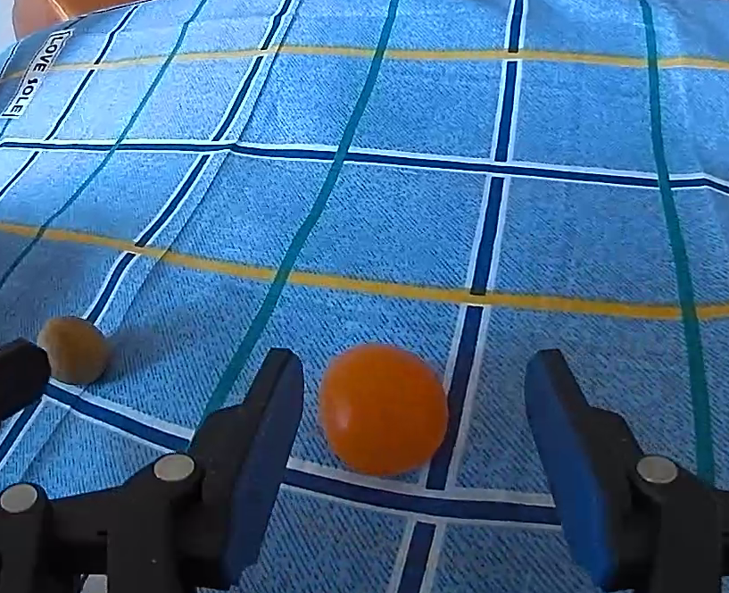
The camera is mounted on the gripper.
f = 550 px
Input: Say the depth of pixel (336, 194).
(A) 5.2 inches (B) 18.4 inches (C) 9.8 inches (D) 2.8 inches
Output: (C) 9.8 inches
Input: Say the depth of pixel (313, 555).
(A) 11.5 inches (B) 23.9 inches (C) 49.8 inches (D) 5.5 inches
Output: (D) 5.5 inches
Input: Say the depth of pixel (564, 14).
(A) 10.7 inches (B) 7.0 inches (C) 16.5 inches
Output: (A) 10.7 inches
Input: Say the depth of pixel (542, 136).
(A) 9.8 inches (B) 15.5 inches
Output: (A) 9.8 inches
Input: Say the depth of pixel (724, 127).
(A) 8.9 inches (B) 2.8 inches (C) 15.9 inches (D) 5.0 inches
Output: (A) 8.9 inches
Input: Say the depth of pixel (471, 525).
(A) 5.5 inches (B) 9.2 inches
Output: (A) 5.5 inches
